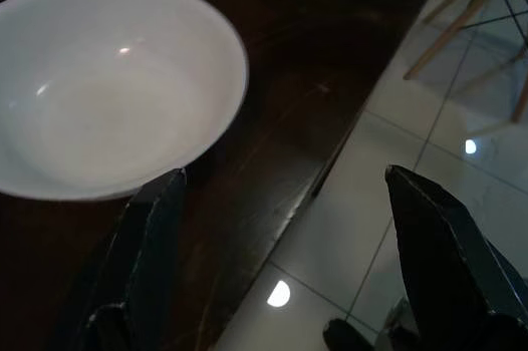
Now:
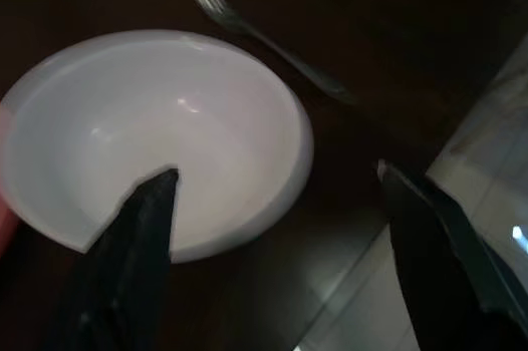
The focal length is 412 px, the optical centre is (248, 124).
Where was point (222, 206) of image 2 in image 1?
[177, 144]
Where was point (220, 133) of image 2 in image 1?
[164, 75]
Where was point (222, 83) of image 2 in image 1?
[158, 23]
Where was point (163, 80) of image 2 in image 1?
[95, 27]
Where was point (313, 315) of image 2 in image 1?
[280, 230]
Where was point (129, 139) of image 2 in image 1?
[71, 94]
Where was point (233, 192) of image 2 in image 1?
[186, 129]
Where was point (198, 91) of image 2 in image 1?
[134, 35]
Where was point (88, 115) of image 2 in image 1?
[21, 74]
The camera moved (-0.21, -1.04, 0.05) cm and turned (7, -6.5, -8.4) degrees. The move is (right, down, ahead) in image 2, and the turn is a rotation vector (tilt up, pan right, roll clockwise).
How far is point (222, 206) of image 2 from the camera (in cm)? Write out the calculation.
In image 1: (177, 144)
Lens distortion: small
Without the rotation = (177, 144) rotated by (-7, 6.5, 8.4) degrees = (218, 187)
Shift in y = 187 - 206 = -19 px
Pixels from centre = 187 - 124 = 63 px
Depth = (focal length × move down - pixels from centre × move ahead) / shift = (412 × (-1.04) - 63 × 0.05) / (-19) = (-428.48 - 3.15) / (-19) = -431.63 / (-19) = 22.7 cm
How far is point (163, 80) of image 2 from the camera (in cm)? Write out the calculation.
In image 1: (95, 27)
Lens distortion: small
Without the rotation = (95, 27) rotated by (-7, 6.5, 8.4) degrees = (160, 64)
Shift in y = 64 - 80 = -16 px
Pixels from centre = 64 - 124 = -60 px
Depth = (focal length × move down - pixels from centre × move ahead) / shift = (412 × (-1.04) - (-60) × 0.05) / (-16) = (-428.48 - (-3)) / (-16) = -425.48 / (-16) = 26.6 cm
